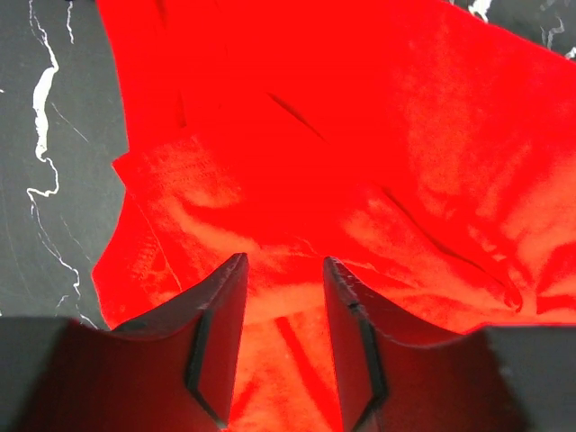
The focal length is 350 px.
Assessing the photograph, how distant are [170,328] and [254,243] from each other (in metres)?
0.11

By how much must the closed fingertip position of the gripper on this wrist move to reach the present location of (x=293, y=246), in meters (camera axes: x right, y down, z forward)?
(0.004, -0.005, 0.036)

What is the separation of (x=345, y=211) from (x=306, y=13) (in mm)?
94

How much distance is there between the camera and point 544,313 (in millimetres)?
202

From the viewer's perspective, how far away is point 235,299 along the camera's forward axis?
12.0 cm

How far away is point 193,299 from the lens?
9.5 centimetres

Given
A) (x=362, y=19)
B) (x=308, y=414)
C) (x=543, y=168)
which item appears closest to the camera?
(x=362, y=19)

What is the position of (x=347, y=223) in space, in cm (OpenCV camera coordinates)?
(3.1, 0.2, 18.4)

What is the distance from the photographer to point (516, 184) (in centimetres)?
17.9

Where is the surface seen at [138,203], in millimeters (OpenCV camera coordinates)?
(-79, -8, 182)

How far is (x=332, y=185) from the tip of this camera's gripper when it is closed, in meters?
0.05

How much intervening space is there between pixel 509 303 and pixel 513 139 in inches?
3.55

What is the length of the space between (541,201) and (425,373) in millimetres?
181

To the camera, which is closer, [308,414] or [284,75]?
[284,75]

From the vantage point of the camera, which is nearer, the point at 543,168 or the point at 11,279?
the point at 543,168

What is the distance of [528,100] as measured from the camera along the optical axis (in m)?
0.17

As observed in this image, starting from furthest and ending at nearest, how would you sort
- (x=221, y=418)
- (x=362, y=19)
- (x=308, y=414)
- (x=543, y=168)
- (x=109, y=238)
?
(x=308, y=414), (x=109, y=238), (x=543, y=168), (x=362, y=19), (x=221, y=418)

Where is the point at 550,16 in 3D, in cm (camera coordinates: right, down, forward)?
(11.6, -9.0, 15.5)

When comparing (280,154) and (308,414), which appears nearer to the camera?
(280,154)

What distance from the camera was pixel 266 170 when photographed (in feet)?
0.57

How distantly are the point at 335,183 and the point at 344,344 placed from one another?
0.312ft

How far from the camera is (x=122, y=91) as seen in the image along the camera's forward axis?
6.71 inches

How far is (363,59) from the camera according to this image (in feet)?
0.53

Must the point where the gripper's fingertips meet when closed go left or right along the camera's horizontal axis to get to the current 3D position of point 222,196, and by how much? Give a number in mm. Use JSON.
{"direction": "left", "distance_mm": 32}

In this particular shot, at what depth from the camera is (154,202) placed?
0.18 meters

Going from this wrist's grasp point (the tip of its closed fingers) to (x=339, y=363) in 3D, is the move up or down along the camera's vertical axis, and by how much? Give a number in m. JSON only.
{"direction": "down", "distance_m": 0.026}

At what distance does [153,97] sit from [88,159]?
5.0 centimetres
